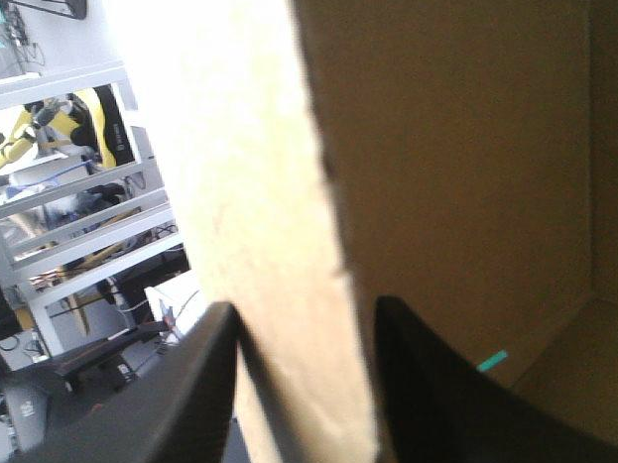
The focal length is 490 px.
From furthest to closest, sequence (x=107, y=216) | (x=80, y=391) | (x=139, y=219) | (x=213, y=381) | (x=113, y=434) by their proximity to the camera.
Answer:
(x=107, y=216), (x=139, y=219), (x=80, y=391), (x=213, y=381), (x=113, y=434)

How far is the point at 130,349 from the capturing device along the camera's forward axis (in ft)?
6.353

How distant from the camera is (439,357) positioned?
0.292ft

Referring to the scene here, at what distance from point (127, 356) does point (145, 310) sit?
1.686 ft

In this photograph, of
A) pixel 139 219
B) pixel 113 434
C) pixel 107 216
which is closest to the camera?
pixel 113 434

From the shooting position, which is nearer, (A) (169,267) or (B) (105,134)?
(A) (169,267)

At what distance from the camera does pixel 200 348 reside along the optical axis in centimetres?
9.2

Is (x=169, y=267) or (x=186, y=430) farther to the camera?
(x=169, y=267)

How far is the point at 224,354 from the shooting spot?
0.101 meters

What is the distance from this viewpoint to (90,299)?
7.801ft

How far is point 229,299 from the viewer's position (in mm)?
120

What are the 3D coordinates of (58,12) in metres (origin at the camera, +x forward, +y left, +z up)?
(3.650, 1.897, 1.661)

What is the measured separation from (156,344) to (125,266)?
399 millimetres

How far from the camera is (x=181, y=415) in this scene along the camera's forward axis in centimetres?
7.3

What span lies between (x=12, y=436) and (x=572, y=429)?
75.60 inches

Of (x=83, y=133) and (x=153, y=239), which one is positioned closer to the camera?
(x=153, y=239)

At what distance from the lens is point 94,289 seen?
240.7cm

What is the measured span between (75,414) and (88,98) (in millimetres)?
2438

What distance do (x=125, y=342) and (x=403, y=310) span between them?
1.859 m

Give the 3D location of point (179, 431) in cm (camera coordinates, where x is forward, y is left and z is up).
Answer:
(7.1, 1.8, -2.8)

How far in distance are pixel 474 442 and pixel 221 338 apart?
0.052 m

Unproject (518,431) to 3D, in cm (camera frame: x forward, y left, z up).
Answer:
(6.7, -2.7, -2.6)

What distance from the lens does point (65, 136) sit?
3.503 metres
